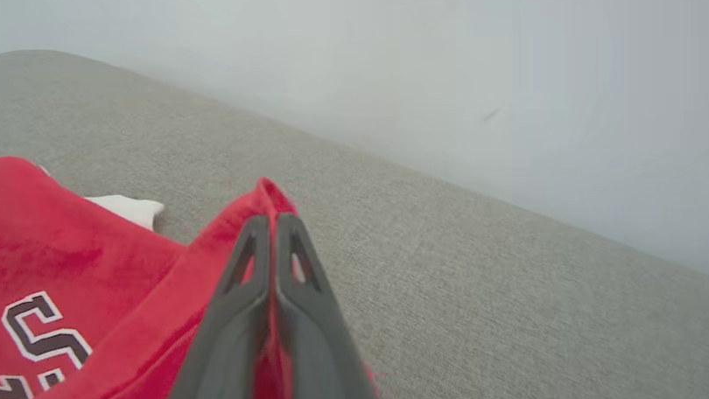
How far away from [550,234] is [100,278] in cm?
29.7

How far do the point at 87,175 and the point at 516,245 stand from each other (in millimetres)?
297

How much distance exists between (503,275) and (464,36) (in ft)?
0.79

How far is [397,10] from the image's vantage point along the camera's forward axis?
0.43m

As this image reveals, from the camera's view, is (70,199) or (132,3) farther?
(132,3)

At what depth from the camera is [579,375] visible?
0.24 metres

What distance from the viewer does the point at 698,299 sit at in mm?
315

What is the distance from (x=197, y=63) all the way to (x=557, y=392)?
0.53 m

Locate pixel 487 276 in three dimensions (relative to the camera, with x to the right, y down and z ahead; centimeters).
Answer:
(8.0, 4.6, 28.1)

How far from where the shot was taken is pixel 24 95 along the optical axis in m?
0.34

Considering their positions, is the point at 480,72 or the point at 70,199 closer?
the point at 70,199

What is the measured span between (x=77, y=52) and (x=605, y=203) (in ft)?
2.47

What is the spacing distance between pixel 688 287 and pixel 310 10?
401 millimetres

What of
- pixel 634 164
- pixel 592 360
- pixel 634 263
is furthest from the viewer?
pixel 634 164

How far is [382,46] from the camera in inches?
17.75

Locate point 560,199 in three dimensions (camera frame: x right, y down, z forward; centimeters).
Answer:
(20.7, -0.1, 47.2)

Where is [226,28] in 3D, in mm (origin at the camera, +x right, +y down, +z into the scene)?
(-157, -211, 504)

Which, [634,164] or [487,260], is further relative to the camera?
[634,164]

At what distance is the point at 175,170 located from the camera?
0.29 m

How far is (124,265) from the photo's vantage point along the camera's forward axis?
187 millimetres

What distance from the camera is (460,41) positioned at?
0.42 m

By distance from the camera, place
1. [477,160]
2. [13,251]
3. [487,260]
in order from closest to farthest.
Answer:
[13,251] → [487,260] → [477,160]

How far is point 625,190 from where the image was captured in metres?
0.45
